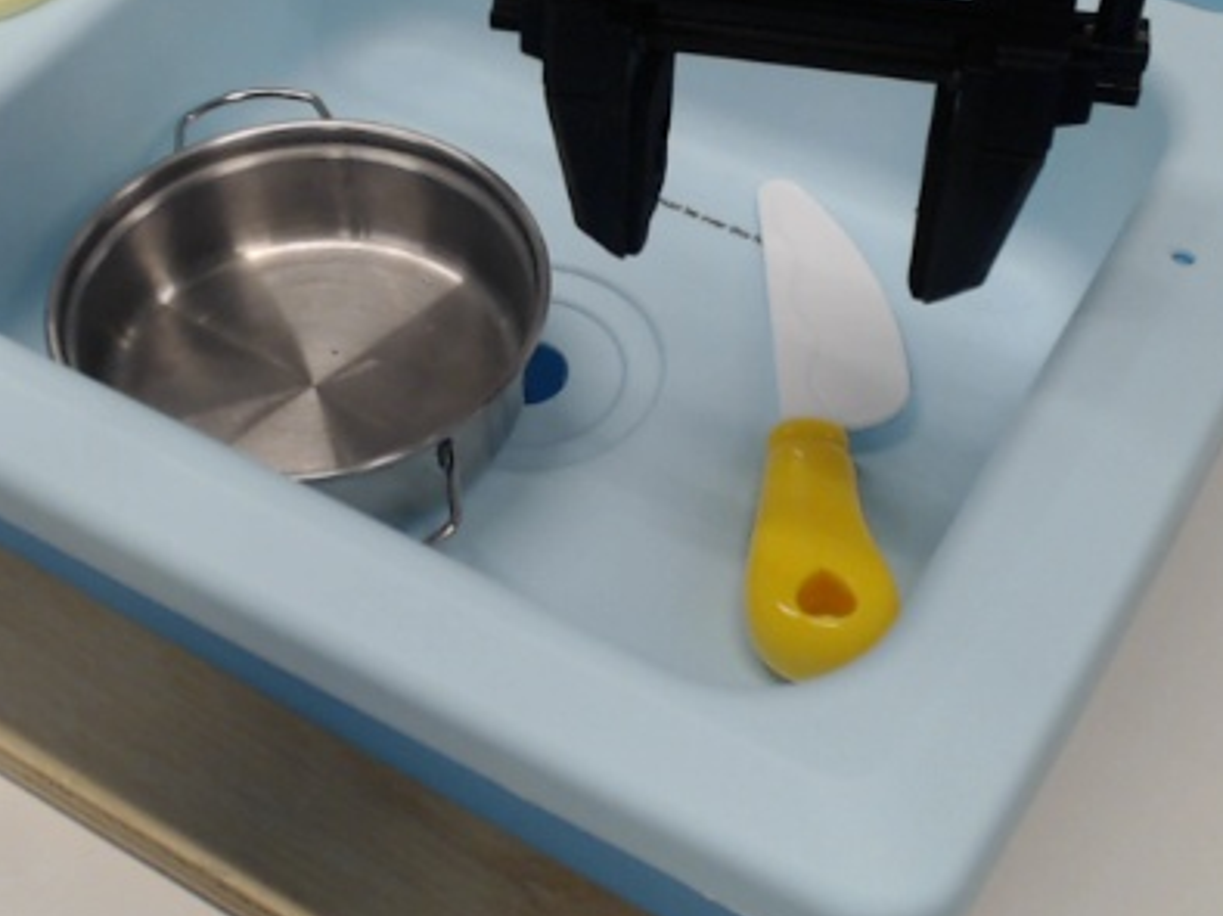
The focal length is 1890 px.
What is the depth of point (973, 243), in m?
0.296
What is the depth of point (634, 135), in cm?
30.2
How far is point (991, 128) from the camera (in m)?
0.280
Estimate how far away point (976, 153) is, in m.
0.284
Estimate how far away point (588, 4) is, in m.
0.285
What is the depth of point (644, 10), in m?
0.293
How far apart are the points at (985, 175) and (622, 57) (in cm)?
5.8
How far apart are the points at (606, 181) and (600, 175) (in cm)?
0.2
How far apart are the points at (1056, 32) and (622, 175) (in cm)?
7.1
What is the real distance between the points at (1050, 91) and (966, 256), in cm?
3.4
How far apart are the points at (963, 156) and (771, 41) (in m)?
0.034
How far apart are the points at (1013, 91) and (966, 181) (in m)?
0.018
